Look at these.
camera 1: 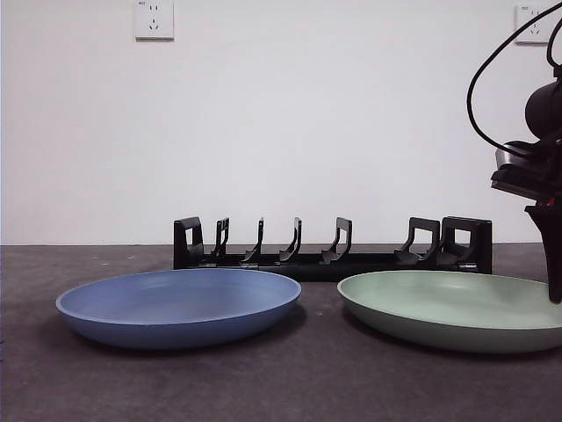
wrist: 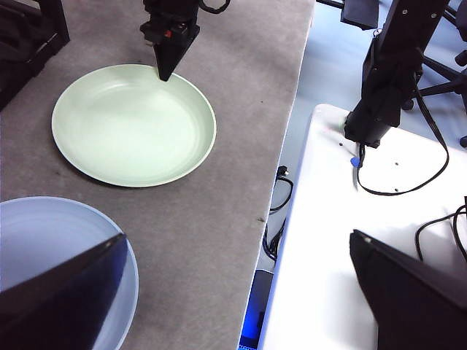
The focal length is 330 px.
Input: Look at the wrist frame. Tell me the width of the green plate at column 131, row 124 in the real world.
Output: Roughly 202 millimetres
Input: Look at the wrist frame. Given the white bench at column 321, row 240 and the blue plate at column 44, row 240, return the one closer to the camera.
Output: The blue plate
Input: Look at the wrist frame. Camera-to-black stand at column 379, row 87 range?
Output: Roughly 442 millimetres
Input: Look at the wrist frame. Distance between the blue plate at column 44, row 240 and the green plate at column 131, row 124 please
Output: Roughly 182 millimetres
